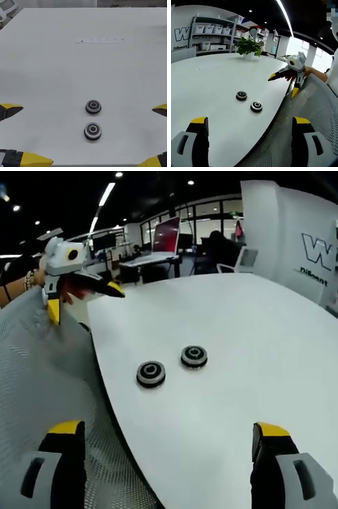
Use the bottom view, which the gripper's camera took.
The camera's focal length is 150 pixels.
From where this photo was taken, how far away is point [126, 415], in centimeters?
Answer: 17.6
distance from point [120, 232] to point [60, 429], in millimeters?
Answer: 5409
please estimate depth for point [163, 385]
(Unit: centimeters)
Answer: 21.5
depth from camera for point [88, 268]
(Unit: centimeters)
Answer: 282.5
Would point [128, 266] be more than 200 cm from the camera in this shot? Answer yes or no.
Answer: no
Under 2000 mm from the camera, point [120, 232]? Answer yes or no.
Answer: no
